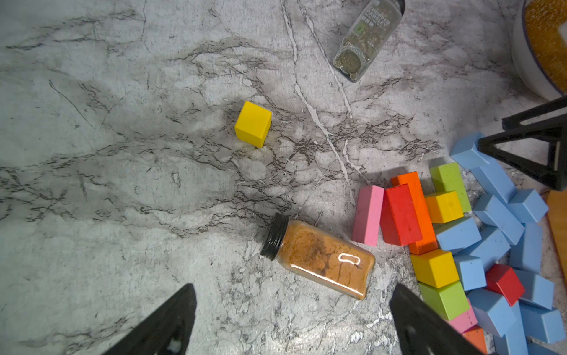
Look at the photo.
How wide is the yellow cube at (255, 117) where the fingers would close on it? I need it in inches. From the image, the width of the yellow cube at (255, 117) is estimated at 1.2 in.
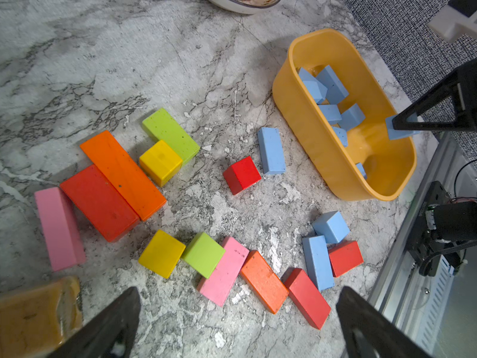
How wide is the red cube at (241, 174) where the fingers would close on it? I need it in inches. From the image, the width of the red cube at (241, 174) is estimated at 1.5 in.
